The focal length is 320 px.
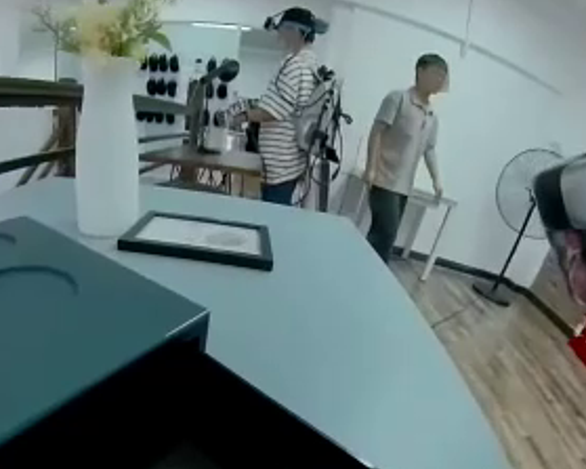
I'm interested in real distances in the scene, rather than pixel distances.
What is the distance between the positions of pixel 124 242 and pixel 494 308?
10.678 feet

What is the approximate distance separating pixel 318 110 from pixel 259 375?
1.699m

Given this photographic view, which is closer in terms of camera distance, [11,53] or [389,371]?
[389,371]

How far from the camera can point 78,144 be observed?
14.65 inches

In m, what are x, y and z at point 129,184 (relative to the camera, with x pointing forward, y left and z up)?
(0.418, 0.225, 0.081)

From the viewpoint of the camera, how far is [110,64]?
34.9cm

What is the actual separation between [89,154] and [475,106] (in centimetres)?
357.2

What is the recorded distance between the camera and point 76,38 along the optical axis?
319 mm

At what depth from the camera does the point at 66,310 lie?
13.6 cm

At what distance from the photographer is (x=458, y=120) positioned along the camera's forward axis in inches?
121.64

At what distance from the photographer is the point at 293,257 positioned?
47.7 cm

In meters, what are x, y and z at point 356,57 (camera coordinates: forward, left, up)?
(2.908, -0.602, 1.600)

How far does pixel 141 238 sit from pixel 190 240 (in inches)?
2.62

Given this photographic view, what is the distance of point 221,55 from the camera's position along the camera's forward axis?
425.2 centimetres

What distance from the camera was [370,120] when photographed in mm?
3040

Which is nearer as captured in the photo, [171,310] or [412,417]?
[171,310]

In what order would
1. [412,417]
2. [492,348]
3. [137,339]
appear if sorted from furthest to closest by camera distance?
[492,348] > [412,417] > [137,339]

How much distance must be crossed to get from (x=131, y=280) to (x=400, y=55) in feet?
11.141

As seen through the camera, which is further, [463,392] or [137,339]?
[463,392]

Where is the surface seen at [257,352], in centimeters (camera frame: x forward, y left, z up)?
(24.9, 2.7, -9.7)

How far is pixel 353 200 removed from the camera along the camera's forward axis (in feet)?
10.172

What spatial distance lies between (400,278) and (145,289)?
2.873 m

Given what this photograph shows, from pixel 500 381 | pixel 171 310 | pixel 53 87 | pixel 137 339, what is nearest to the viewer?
pixel 137 339
